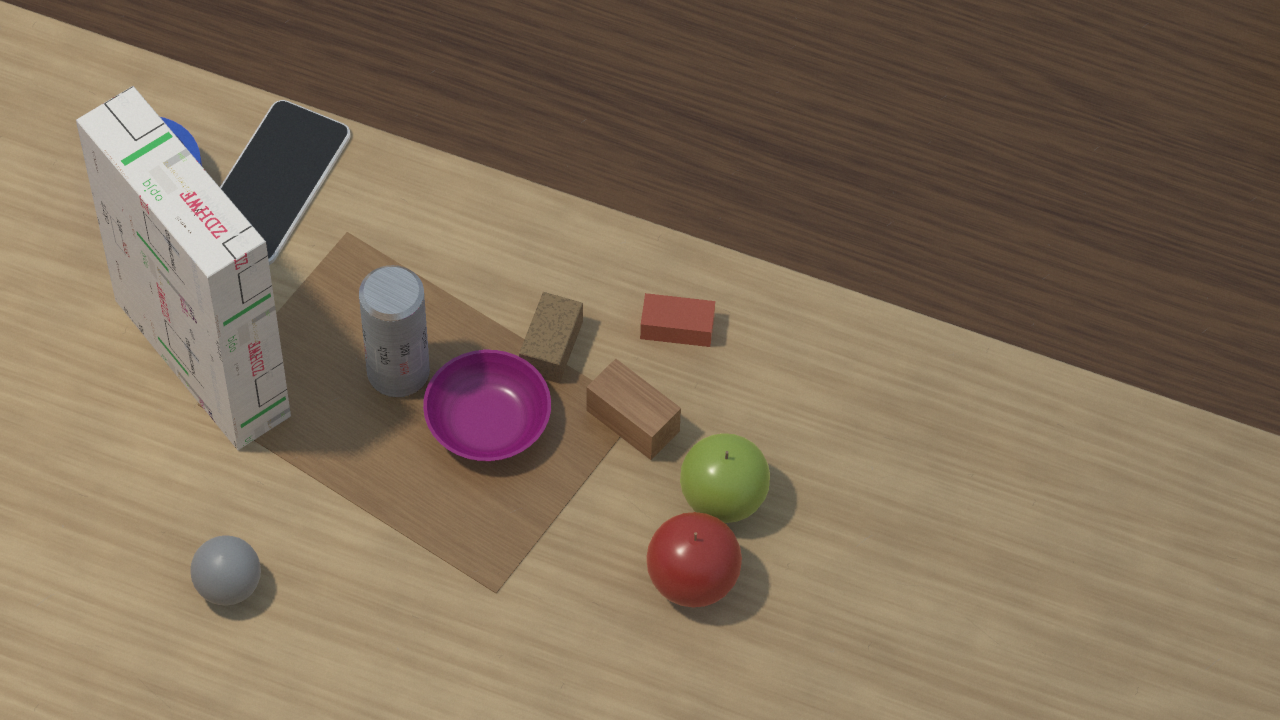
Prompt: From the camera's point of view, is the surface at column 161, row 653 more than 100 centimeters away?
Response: yes

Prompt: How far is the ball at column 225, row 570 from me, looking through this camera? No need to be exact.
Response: around 283 centimeters

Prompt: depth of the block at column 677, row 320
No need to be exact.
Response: around 299 centimeters

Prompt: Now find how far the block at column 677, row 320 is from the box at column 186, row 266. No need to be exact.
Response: around 46 centimeters

